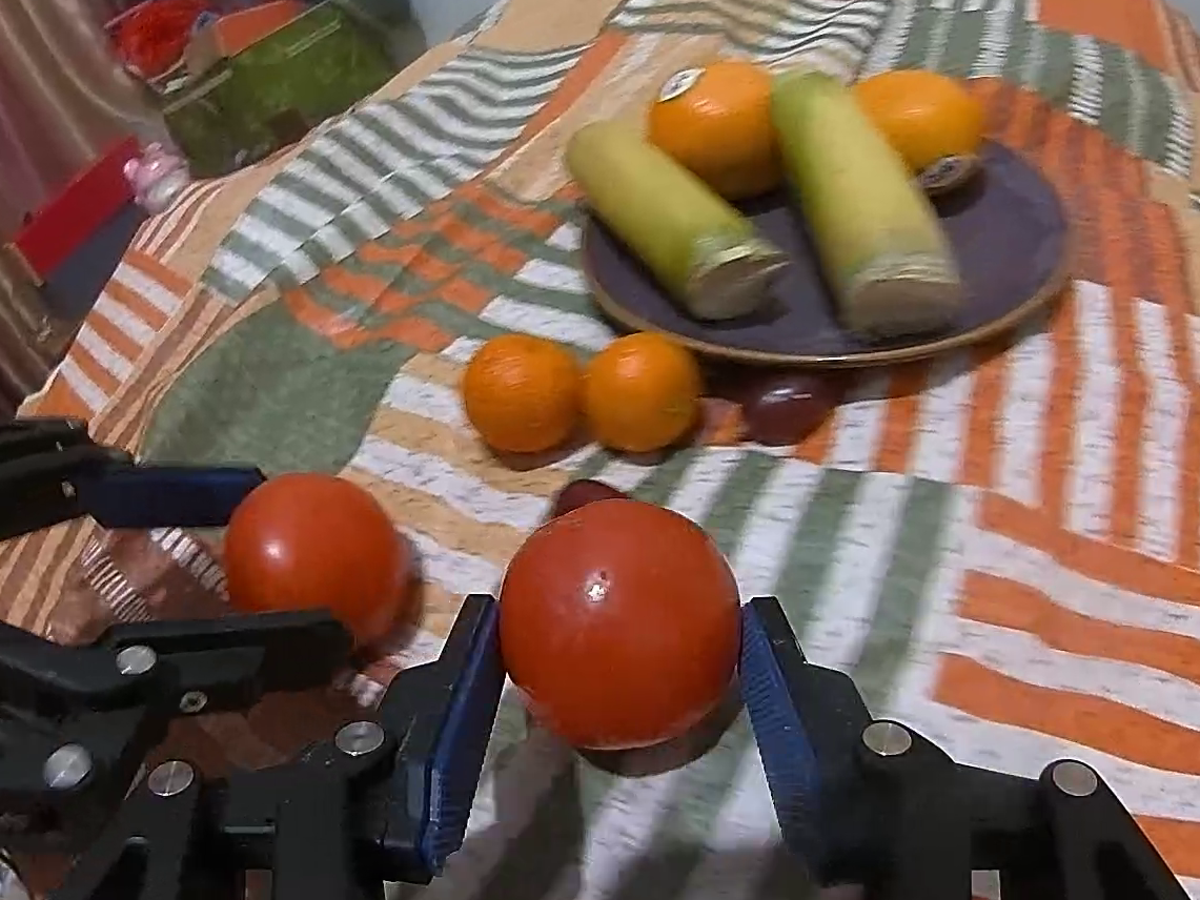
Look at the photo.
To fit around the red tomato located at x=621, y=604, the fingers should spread 41 mm.
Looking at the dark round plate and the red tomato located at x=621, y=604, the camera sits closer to the red tomato.
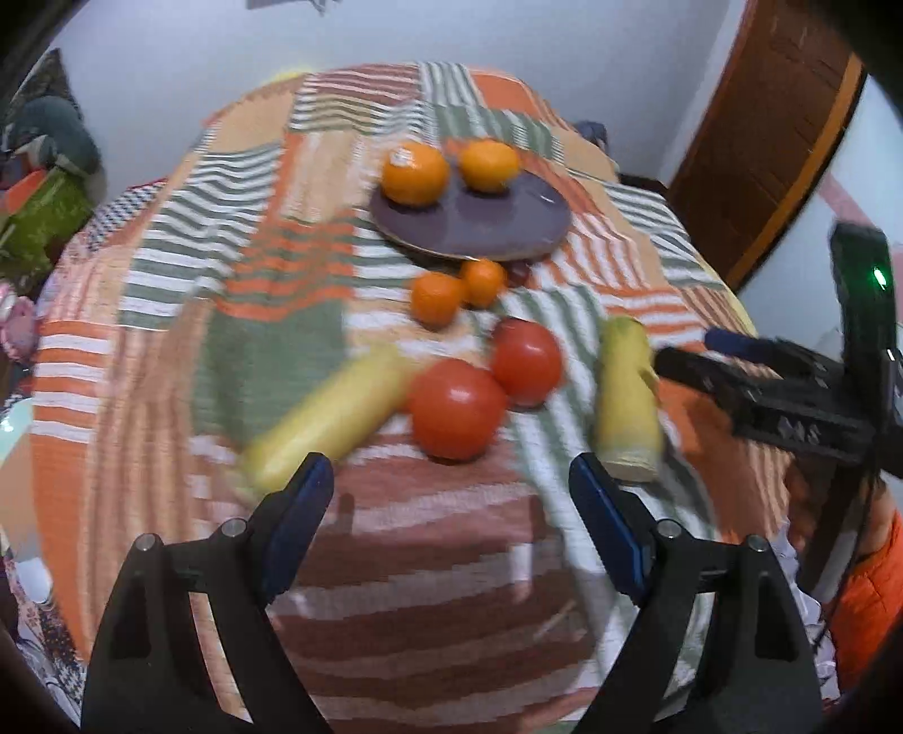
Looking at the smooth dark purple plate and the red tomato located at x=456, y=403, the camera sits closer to the red tomato.
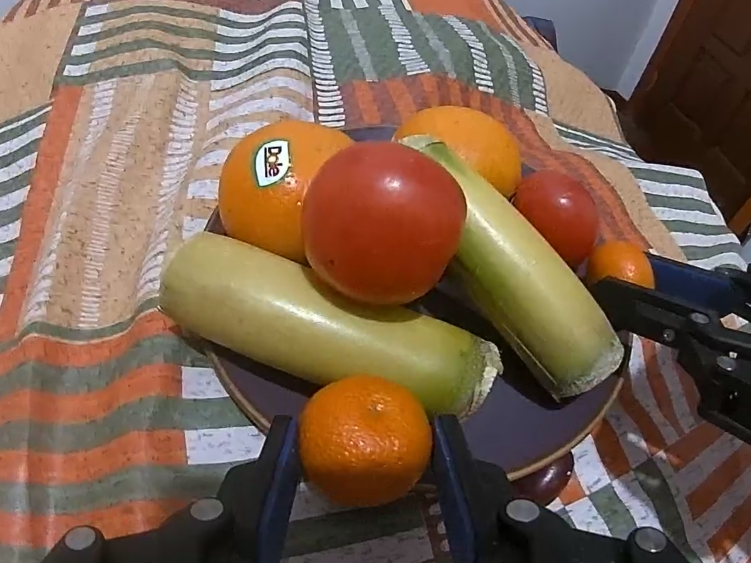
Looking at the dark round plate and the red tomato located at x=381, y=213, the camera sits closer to the red tomato.
